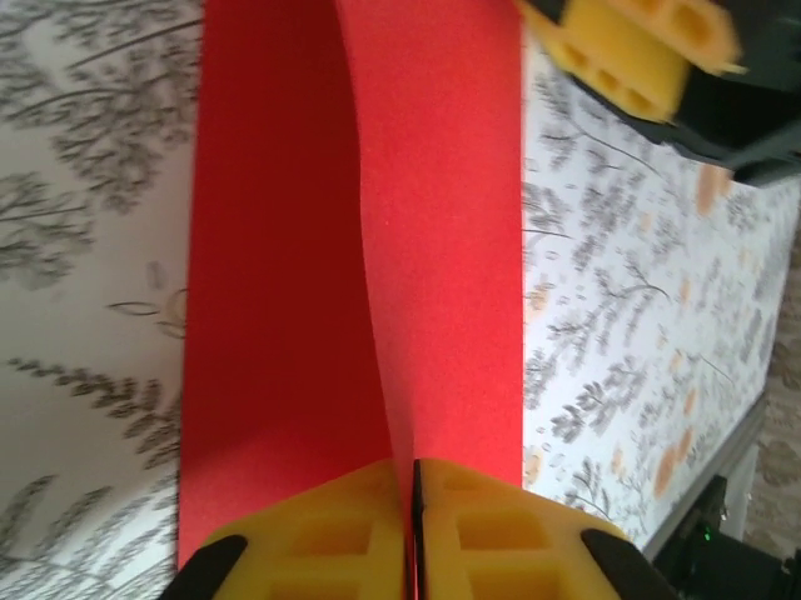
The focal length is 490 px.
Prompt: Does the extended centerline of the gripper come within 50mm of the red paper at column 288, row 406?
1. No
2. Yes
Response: 2.

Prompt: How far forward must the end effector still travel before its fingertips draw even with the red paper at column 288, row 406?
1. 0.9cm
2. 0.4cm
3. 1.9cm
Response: 3.

